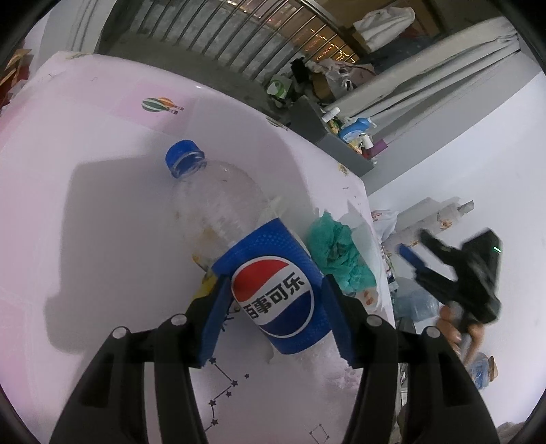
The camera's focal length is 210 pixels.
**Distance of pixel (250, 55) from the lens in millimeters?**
around 1573 mm

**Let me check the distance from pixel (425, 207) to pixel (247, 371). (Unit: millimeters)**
around 1940 mm

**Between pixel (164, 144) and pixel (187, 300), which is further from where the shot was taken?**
pixel (164, 144)

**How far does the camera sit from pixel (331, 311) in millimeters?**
around 97 mm

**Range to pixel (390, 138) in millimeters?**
around 1275 mm

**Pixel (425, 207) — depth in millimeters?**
around 1486 mm

